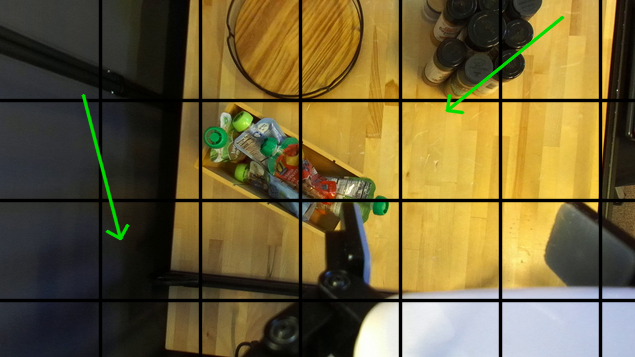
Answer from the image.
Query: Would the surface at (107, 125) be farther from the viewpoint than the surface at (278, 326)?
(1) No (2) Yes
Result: (2) Yes
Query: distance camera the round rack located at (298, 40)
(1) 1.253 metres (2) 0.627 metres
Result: (2) 0.627 metres
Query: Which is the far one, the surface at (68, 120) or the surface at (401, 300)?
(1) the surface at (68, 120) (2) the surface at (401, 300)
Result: (1) the surface at (68, 120)
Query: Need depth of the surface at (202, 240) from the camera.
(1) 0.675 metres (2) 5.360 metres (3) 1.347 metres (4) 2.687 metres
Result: (1) 0.675 metres
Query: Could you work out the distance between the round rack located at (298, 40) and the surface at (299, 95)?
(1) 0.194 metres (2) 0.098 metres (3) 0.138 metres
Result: (2) 0.098 metres
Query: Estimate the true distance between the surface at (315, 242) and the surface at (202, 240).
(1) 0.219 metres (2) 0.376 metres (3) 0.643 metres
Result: (1) 0.219 metres
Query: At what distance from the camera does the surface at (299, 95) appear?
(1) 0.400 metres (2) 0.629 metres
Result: (2) 0.629 metres
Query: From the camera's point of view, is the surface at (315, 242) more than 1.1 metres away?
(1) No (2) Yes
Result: (1) No
